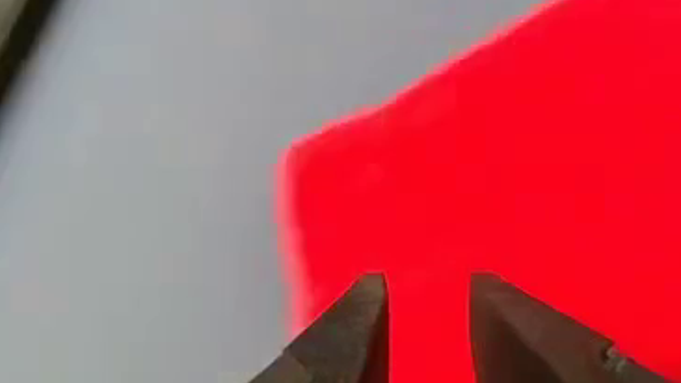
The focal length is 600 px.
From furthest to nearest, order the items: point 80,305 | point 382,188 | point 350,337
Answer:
point 80,305 → point 382,188 → point 350,337

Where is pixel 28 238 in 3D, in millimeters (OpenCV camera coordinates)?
(-138, 21, 273)

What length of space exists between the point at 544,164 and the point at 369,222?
5.6 centimetres

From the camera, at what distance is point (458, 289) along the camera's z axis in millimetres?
168

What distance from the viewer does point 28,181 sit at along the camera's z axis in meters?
0.290

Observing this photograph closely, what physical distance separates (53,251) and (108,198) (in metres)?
0.034

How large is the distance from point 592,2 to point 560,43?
0.016 meters

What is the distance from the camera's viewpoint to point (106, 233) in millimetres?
251

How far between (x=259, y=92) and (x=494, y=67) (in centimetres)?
9.7

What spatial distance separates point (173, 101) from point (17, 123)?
10.4 centimetres

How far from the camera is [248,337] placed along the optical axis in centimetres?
19.9

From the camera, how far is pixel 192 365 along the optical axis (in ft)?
0.672

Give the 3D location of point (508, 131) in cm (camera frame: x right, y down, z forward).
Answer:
(5.0, -1.8, 17.7)

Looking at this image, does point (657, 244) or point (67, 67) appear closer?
point (657, 244)

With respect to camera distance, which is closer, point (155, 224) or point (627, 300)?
point (627, 300)

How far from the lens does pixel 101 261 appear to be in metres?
0.246

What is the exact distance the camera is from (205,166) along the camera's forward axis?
0.240 meters

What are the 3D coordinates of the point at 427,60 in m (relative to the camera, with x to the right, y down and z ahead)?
(0.031, -0.046, 0.210)

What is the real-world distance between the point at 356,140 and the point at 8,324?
0.558ft

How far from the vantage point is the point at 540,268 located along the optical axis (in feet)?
0.518

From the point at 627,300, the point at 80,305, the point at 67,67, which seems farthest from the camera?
the point at 67,67

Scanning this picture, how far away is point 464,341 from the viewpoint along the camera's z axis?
0.162 metres

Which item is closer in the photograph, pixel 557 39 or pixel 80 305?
pixel 557 39
